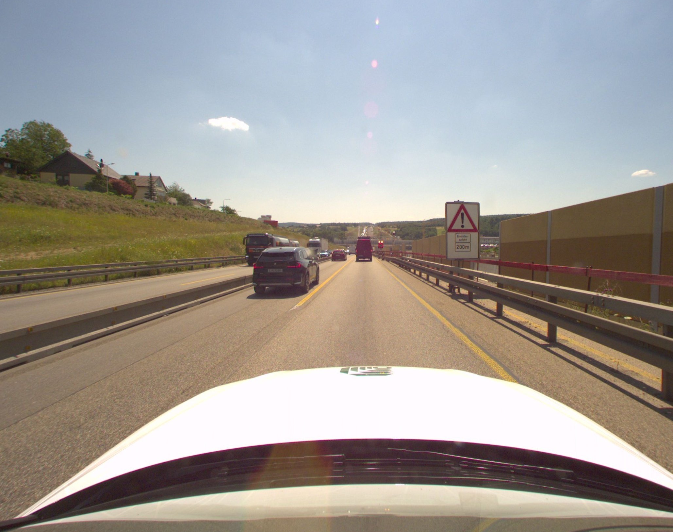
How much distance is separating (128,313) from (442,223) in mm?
9182

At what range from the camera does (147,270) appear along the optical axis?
19.6 m

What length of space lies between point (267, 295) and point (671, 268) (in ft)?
37.5

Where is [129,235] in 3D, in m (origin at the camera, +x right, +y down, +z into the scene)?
(-23.58, -3.59, 38.41)

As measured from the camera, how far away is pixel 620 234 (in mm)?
9058

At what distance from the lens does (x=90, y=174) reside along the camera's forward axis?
68205 mm

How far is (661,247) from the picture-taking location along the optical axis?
776 cm

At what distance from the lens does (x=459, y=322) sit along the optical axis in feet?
21.0

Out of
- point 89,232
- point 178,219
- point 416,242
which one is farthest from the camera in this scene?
point 178,219

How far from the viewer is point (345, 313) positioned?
7550 millimetres

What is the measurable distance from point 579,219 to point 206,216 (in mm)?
77282

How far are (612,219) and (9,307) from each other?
1831 centimetres

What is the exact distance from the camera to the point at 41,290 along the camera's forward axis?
44.8ft

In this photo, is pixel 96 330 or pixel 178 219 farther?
pixel 178 219

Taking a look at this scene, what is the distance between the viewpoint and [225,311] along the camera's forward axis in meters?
8.24

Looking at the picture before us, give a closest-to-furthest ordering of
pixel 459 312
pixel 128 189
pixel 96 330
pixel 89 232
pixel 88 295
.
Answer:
1. pixel 96 330
2. pixel 459 312
3. pixel 88 295
4. pixel 89 232
5. pixel 128 189

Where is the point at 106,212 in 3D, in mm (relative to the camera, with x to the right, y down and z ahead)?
(-33482, -7922, 49292)

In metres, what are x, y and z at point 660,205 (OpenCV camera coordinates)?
(8.67, -1.57, 7.69)

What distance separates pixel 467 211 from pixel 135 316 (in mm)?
9976

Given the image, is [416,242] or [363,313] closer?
[363,313]

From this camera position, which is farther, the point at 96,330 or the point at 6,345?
the point at 96,330

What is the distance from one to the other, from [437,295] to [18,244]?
98.1 feet

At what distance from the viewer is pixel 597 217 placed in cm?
1001
